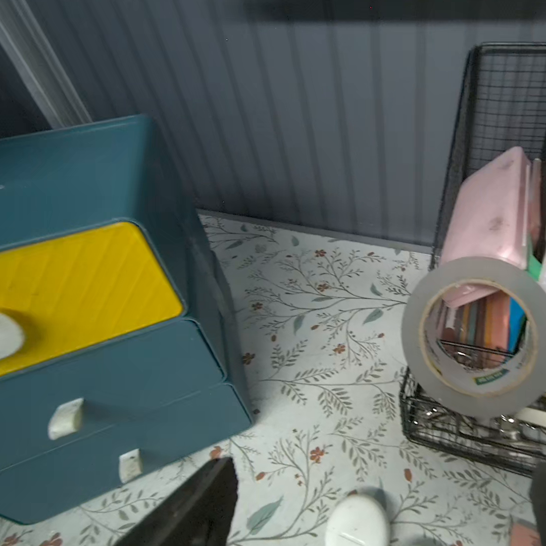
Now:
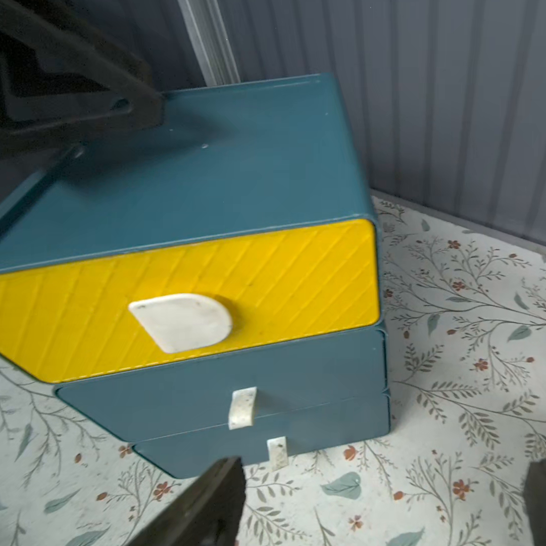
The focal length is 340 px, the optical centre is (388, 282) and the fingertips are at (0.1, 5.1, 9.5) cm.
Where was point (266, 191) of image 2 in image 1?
[43, 213]
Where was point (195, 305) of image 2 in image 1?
out of view
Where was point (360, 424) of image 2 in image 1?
[216, 421]
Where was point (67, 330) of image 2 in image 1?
out of view
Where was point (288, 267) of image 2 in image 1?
[68, 273]
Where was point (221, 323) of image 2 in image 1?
[11, 333]
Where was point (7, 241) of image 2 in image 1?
out of view
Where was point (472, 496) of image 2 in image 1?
[326, 458]
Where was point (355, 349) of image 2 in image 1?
[174, 343]
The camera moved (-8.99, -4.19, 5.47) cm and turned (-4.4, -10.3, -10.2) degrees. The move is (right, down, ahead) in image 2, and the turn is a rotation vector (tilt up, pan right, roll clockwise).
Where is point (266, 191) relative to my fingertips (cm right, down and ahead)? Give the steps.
In image 1: (43, 213)
Lens distortion: small
Without the rotation = (43, 213) rotated by (4.4, 10.3, 10.2) degrees = (159, 149)
Disparity in x = 159 − 266 = -107 px
Pixels from centre = 159 − 388 = -229 px
Depth = (focal length × move right − pixels from centre × move ahead) / disparity = (340 × (-8.99) − (-229) × 5.47) / (-107) = (-3056.6 − (-1252.63)) / (-107) = -1803.97 / (-107) = 16.9 cm
Right of the camera ≈ -6.0 cm
Down from the camera ≈ -4.2 cm
Offset = (right, down, depth) − fingertips = (-6.0, -4.2, 16.9) − (0.1, 5.1, 9.5) = (-6.1, -9.3, 7.4) cm
Between the fingers? no
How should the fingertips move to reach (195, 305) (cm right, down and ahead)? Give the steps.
In image 1: out of view, so can't triangulate
Estimated depth ≈ 15.5 cm
Right of the camera = (x − centre x) × depth / focal length = (195 − 388) × 15.5 / 340 = -8.8 cm
Down from the camera = (y − centre y) × depth / focal length = (305 − 282) × 15.5 / 340 = 1.0 cm
Offset = (right, down, depth) − fingertips = (-8.8, 1.0, 15.5) − (0.1, 5.1, 9.5) = (-8.9, -4.1, 6.0) cm
Between the fingers? no
